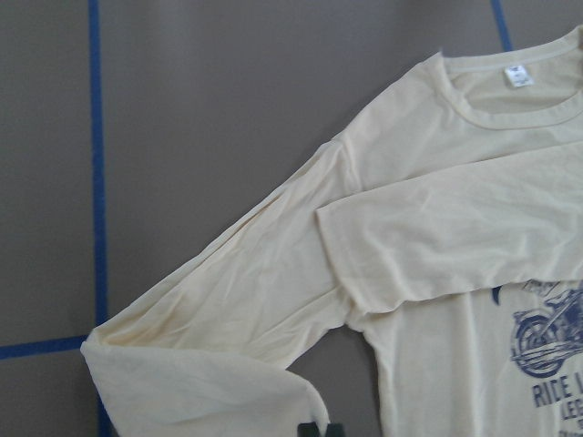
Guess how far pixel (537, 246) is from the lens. about 37.6 centimetres
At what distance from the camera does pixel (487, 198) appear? about 38.5 centimetres
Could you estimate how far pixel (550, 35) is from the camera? about 42.7 centimetres
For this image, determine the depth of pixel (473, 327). about 35.3 centimetres
